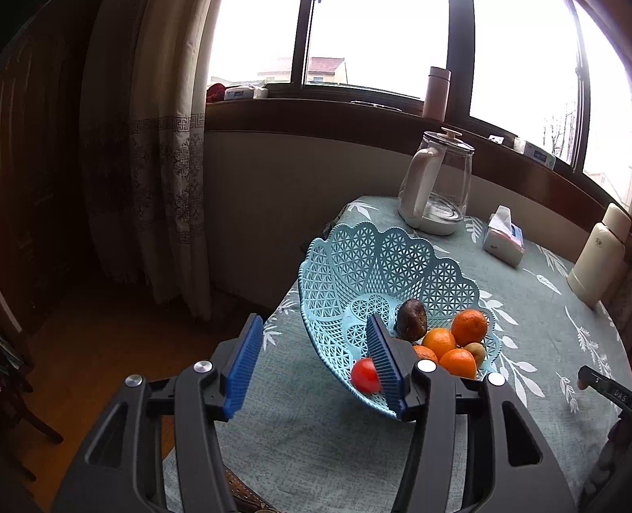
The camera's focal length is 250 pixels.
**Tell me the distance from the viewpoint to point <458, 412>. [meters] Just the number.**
0.063

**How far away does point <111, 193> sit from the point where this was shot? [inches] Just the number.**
33.1

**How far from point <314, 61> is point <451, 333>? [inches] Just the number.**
35.7

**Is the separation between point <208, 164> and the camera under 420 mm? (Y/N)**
N

